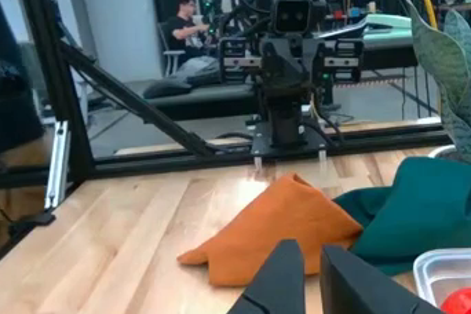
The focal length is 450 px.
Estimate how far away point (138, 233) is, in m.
0.572
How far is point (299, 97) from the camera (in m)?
0.731
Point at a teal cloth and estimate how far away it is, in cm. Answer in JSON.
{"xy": [440, 210], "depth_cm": 39.4}
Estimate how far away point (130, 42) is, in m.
4.648
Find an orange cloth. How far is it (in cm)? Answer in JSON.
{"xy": [289, 214], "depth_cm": 41.2}
